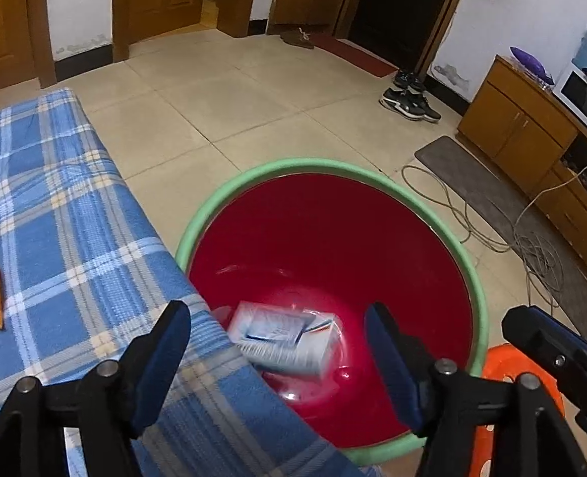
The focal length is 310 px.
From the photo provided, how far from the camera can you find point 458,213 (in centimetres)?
118.5

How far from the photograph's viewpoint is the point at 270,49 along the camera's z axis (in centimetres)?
177.5

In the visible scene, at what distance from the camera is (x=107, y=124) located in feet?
3.41

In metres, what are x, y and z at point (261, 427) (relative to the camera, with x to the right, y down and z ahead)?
(-0.015, 0.094, 0.133)

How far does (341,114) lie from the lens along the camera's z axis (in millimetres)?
1424

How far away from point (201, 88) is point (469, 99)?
1.81 m

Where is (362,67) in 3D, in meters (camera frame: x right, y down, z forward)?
(0.508, -1.224, 1.953)

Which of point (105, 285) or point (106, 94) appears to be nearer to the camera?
point (105, 285)

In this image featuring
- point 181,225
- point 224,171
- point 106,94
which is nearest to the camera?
point 181,225

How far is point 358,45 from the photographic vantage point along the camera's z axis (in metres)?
2.34

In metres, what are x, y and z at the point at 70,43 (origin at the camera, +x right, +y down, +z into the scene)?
(-1.148, -0.998, 1.048)

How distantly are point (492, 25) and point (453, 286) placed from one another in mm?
2202

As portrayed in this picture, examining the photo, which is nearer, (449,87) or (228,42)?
(228,42)

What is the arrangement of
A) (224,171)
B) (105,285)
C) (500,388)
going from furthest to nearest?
(224,171) → (105,285) → (500,388)

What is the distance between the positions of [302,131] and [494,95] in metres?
1.08

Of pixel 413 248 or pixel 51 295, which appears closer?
pixel 51 295

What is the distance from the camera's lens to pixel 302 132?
4.098 ft

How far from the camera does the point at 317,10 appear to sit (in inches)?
80.20

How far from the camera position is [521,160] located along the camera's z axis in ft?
4.25

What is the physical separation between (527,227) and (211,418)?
168.8cm

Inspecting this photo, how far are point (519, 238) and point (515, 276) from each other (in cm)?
24.6

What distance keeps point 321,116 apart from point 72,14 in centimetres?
140.2

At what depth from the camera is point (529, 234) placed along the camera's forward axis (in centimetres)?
123.5
